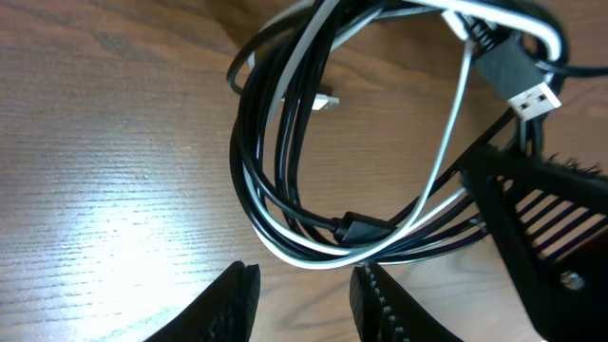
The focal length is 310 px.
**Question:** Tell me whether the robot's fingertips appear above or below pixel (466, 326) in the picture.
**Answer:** above

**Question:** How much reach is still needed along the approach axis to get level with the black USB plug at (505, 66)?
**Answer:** about 48 millimeters

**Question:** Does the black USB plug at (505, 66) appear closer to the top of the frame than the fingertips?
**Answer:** yes

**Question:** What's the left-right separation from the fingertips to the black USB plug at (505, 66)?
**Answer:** 74 millimeters right

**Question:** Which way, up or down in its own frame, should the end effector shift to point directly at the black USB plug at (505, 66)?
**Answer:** up

